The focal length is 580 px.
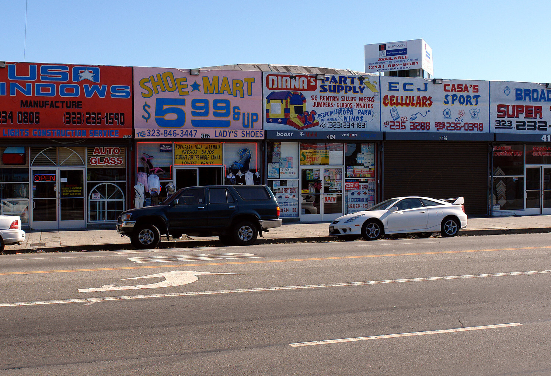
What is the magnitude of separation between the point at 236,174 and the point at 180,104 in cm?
320

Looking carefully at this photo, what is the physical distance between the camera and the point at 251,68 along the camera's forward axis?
28015 millimetres

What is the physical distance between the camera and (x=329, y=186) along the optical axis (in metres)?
22.2

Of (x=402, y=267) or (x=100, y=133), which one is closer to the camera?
(x=402, y=267)

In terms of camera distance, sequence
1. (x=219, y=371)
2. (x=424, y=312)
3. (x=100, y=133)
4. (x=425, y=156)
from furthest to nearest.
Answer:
1. (x=425, y=156)
2. (x=100, y=133)
3. (x=424, y=312)
4. (x=219, y=371)

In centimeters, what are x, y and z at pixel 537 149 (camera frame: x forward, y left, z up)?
(2463, -1118, 164)

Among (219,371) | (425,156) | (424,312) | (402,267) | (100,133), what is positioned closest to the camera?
(219,371)

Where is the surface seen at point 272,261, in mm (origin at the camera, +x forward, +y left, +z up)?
(11572, 58, -1454)

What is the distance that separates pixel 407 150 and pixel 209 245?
10.3 m

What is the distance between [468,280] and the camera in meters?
9.38

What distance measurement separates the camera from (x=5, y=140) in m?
19.0

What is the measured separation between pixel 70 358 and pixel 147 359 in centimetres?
74

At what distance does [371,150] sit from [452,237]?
6.00 meters

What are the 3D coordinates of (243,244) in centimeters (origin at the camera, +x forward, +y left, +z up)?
(1593, 88, -155)

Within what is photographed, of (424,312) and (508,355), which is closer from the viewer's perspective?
(508,355)

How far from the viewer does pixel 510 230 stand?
1953 centimetres

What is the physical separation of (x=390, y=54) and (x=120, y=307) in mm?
26673

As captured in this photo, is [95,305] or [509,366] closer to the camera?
[509,366]

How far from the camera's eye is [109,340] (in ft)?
20.1

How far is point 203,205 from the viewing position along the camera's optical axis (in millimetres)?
15675

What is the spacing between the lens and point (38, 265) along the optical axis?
36.8 feet

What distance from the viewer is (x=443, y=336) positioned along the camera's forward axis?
6.31m

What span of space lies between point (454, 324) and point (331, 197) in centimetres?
1560
